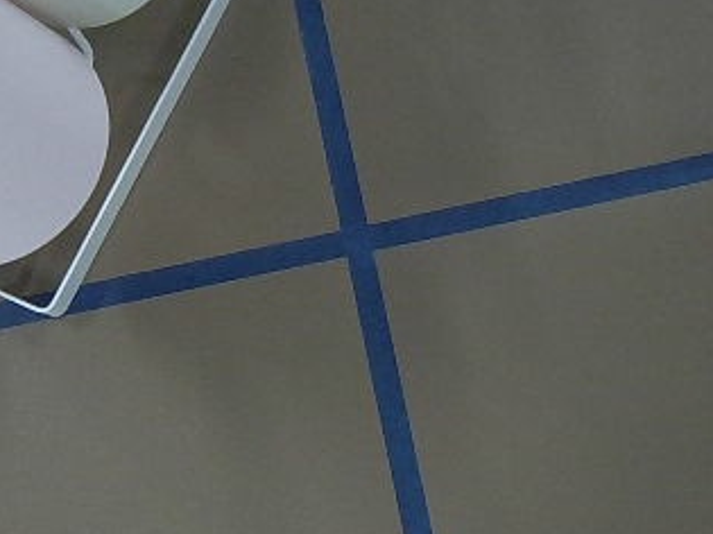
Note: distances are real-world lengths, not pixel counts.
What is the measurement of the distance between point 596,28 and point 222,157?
14.7 centimetres

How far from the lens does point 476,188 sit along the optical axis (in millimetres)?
385

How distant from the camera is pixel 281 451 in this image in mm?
375

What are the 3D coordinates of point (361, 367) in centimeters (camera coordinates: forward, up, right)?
(37.8, -3.6, 0.2)

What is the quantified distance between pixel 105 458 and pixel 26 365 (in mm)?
44

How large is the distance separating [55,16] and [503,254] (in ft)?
0.56

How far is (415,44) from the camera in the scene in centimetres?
39.4

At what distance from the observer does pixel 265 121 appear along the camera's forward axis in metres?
0.39

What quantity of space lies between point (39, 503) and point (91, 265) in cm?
8.6

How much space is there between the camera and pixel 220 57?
1.302 feet

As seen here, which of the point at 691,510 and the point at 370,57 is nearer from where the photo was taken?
the point at 691,510

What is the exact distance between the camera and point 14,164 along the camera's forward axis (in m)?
0.27

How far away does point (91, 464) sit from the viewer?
0.38 meters

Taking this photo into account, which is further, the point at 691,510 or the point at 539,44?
the point at 539,44

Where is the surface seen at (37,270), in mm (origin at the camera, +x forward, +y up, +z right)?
(386, -1, -115)

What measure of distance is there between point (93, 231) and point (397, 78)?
124 millimetres

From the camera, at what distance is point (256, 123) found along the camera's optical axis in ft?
1.29

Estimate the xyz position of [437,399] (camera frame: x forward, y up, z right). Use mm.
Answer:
(374, -47, 29)

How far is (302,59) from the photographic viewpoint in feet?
1.30

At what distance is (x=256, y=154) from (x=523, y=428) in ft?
0.46
